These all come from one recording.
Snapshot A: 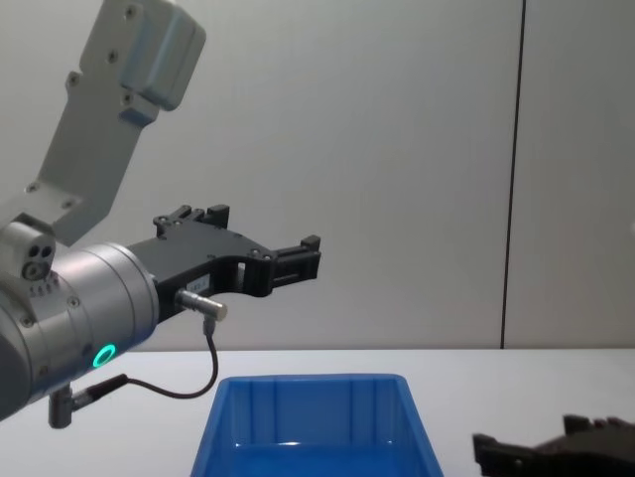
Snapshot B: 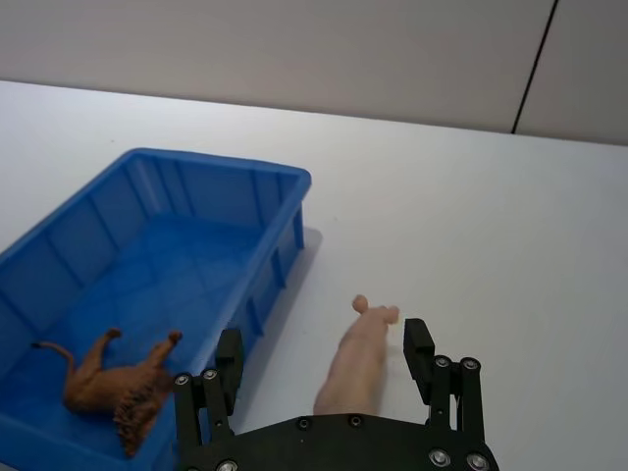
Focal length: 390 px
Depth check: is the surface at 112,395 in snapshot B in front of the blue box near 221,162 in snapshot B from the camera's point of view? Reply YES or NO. YES
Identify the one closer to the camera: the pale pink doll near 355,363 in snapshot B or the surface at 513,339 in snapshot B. The pale pink doll near 355,363 in snapshot B
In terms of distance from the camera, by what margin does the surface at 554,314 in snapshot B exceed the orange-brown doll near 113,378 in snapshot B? 5.5 centimeters
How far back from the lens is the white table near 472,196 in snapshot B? 39.5 centimeters
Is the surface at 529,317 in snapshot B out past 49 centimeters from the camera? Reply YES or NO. NO
